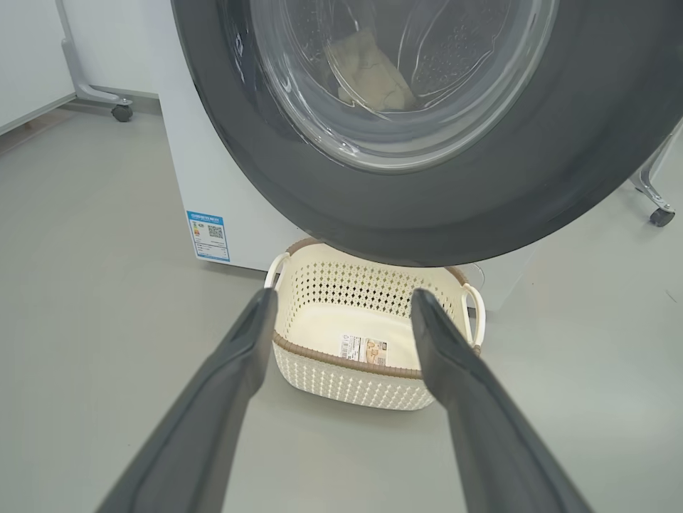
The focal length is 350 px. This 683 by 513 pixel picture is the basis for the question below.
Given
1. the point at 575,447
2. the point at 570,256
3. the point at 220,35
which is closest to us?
the point at 220,35

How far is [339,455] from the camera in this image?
460 mm

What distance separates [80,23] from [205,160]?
2.995 feet

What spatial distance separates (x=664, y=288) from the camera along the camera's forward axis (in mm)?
787

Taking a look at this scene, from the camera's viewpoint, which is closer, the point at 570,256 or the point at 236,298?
the point at 236,298

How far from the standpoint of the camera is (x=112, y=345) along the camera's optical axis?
0.552 meters

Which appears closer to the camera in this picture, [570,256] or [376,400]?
[376,400]

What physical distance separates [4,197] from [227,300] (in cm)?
66.4

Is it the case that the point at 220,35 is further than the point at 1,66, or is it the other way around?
the point at 1,66

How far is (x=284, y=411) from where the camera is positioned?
1.633 feet

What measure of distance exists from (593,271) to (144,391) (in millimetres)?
945

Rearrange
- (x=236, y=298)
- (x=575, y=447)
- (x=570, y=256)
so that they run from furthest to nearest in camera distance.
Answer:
1. (x=570, y=256)
2. (x=236, y=298)
3. (x=575, y=447)

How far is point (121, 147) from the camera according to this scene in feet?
3.350

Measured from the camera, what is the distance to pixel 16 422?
1.492 ft

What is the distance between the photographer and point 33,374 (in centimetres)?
50.4

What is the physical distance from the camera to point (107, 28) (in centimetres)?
97.2

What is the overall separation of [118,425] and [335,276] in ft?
1.239

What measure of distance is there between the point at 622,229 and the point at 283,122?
1.028 m

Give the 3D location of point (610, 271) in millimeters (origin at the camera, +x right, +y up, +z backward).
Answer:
(649, -36, -816)

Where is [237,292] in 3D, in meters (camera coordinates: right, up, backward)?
(-0.194, -0.068, -0.656)

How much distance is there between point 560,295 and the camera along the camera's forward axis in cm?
73.2

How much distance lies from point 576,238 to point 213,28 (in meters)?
0.949

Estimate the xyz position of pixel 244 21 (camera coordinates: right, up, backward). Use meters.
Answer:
(-0.108, 0.262, -0.374)
